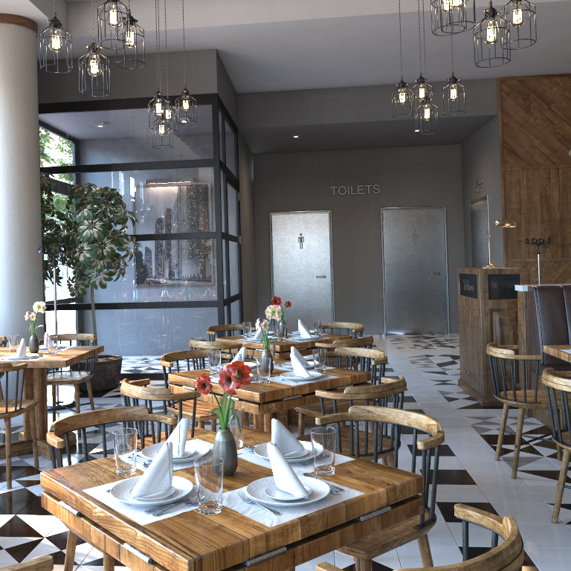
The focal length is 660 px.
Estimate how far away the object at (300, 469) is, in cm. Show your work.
Edges: (223, 503), (362, 493)
Physical span ≈ 38.8 cm
Span in the image = √((362 − 223)² + (503 − 493)²) = 139 px
Distance from the camera = focal length × physical span / span in the image = 660 × 38.8 / 139 = 184.2 cm
